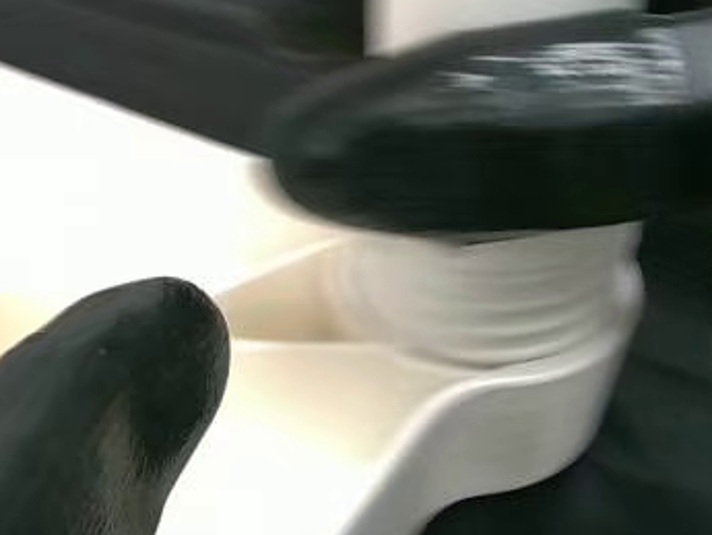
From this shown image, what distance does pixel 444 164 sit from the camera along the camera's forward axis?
93 mm

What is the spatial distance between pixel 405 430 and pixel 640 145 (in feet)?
0.254

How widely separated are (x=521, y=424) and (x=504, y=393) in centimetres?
1.2

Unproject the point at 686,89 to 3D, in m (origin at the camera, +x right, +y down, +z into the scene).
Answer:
(0.037, -0.020, 0.090)

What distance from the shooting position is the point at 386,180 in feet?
0.311

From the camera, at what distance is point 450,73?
0.092 meters

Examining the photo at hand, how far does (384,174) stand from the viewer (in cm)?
9.4

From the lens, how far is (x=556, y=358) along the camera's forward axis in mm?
159

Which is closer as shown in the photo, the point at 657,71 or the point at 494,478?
the point at 657,71

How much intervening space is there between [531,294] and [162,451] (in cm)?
8.4

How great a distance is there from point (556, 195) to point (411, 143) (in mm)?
18

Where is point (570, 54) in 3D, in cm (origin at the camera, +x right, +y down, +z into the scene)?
(2.4, -2.4, 9.2)

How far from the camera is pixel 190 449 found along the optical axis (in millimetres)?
93

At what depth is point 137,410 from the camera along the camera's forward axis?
0.078 meters

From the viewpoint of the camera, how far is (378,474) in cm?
14.5

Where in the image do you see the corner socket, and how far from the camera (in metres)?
(496, 321), 0.153 metres

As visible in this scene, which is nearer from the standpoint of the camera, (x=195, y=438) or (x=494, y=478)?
(x=195, y=438)
